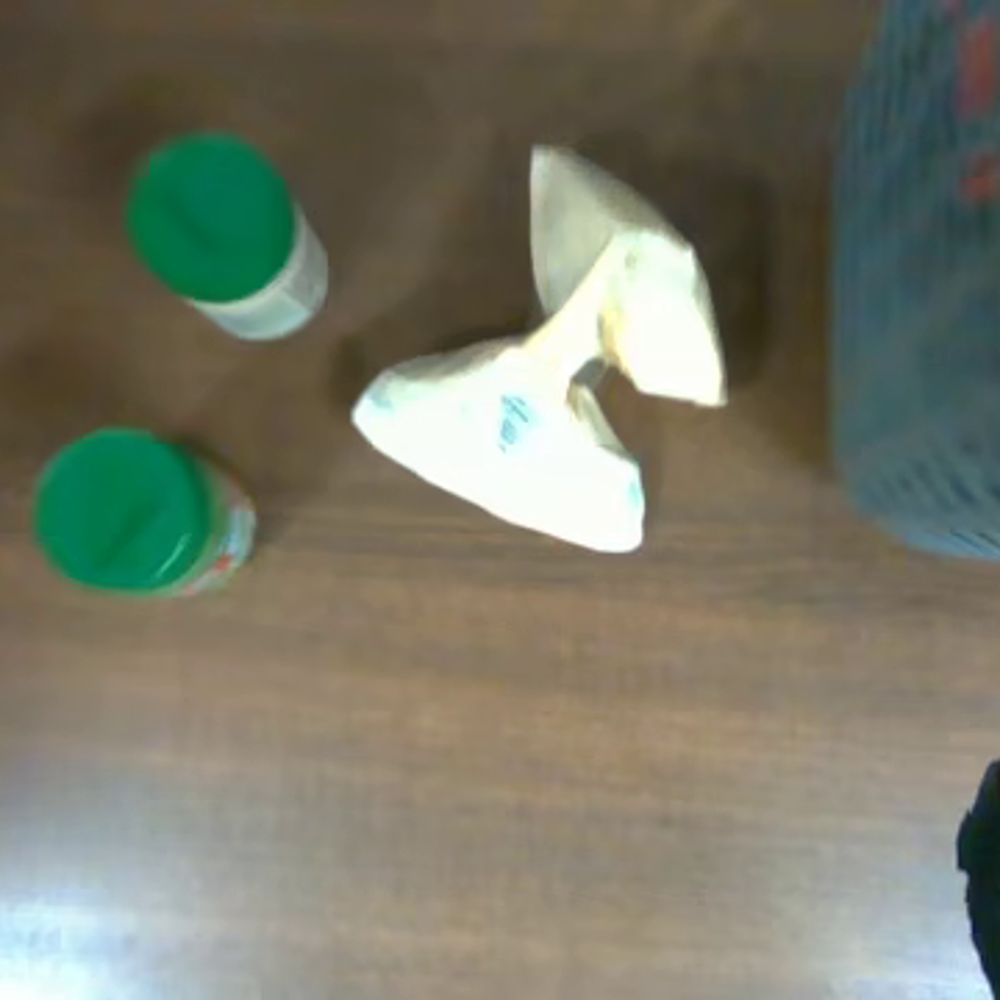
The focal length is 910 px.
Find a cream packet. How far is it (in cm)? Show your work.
Position in the image: (479, 415)
Endpoints: (479, 504), (661, 221)
Apparent size = sqrt((661 - 479)^2 + (504 - 221)^2) = 336 px
Real size ≈ 14.4 cm
Depth = focal length * real size / apparent size = 910 * 14.4 / 336 = 39.0 cm
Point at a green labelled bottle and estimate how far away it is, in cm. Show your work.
Position in the image: (223, 237)
Endpoints: (150, 157), (309, 316)
Apparent size = sqrt((309 - 150)^2 + (316 - 157)^2) = 225 px
Real size ≈ 9.6 cm
Depth = focal length * real size / apparent size = 910 * 9.6 / 225 = 38.8 cm
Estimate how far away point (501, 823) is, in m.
0.420
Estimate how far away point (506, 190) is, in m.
0.453
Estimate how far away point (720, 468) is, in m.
0.433
